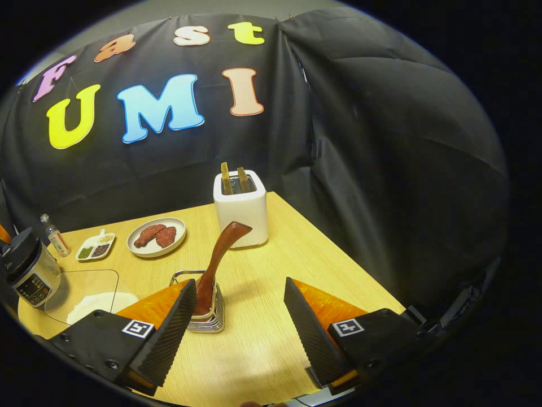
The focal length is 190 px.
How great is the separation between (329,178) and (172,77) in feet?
2.879

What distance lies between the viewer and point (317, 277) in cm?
34.1

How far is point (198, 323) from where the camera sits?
192 mm

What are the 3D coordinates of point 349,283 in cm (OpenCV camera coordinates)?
(16.9, 18.0, 31.4)

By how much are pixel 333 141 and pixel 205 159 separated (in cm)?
59.6

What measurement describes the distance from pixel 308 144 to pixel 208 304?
87.7cm

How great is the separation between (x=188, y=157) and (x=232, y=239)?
22.88 inches

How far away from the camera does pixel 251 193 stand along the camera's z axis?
39.5 centimetres

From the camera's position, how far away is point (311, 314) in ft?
0.278

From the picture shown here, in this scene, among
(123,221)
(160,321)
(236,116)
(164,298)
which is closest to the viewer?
(160,321)

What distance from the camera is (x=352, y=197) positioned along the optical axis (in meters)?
0.767

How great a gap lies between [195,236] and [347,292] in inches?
16.87

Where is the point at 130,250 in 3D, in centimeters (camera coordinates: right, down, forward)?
(-41.1, 16.1, 40.1)

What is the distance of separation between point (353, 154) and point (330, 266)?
23.05 inches

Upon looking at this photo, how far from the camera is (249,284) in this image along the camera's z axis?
327mm

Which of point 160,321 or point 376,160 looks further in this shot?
point 376,160

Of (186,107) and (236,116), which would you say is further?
(236,116)

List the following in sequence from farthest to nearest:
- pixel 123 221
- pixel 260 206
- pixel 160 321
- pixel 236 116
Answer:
pixel 236 116 > pixel 123 221 > pixel 260 206 > pixel 160 321

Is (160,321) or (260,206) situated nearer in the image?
(160,321)

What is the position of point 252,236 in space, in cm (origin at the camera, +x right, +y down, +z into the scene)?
(-4.3, 9.1, 43.1)

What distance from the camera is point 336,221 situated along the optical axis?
81.7 centimetres

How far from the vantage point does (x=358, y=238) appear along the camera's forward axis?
73.8 cm

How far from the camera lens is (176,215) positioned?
1.992 ft
